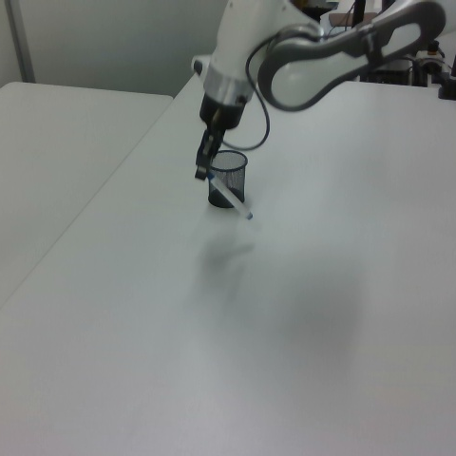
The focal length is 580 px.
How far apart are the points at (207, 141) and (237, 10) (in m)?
0.229
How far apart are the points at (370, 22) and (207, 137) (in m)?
0.328
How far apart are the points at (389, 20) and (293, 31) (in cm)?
14.4
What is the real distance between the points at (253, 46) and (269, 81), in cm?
8.7
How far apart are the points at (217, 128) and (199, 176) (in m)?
0.120
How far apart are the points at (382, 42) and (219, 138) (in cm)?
32.8
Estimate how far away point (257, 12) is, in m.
0.863
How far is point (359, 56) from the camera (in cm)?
80.2
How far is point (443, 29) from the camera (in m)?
0.786
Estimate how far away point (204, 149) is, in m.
1.010
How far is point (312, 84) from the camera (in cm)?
82.4
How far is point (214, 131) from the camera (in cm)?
100.8
